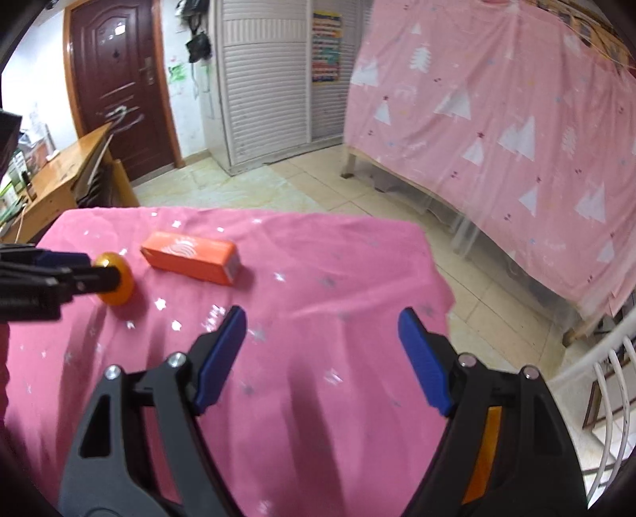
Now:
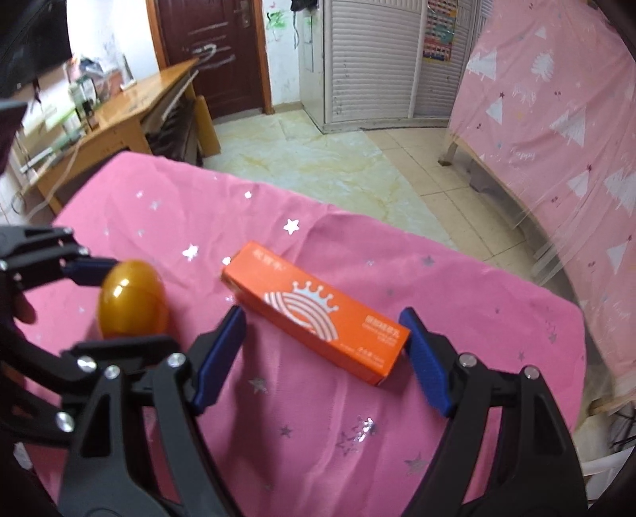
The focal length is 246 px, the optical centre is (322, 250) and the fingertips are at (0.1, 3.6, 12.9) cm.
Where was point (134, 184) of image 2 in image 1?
[79, 228]
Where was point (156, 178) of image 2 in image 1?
[94, 220]
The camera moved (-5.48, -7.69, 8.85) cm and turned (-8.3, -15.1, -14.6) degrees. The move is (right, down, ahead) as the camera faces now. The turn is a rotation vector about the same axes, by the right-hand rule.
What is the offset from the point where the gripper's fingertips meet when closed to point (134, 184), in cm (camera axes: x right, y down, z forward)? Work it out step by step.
Same point in image 1: (79, 228)
Lens distortion: too large to triangulate
Estimated depth ≈ 20.3 cm
Right of the camera ≈ -20.6 cm
Down from the camera ≈ -7.3 cm
Offset = (right, down, depth) - fingertips = (-20.6, -7.3, 20.3) - (0.1, 3.6, 12.9) = (-20.7, -10.9, 7.4) cm
Between the fingers? no
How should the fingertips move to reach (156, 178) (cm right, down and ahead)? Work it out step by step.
Same point in image 1: (94, 220)
Lens distortion: too large to triangulate
Estimated depth ≈ 20.4 cm
Right of the camera ≈ -17.2 cm
Down from the camera ≈ -7.5 cm
Offset = (right, down, depth) - fingertips = (-17.2, -7.5, 20.4) - (0.1, 3.6, 12.9) = (-17.3, -11.1, 7.5) cm
Between the fingers? no
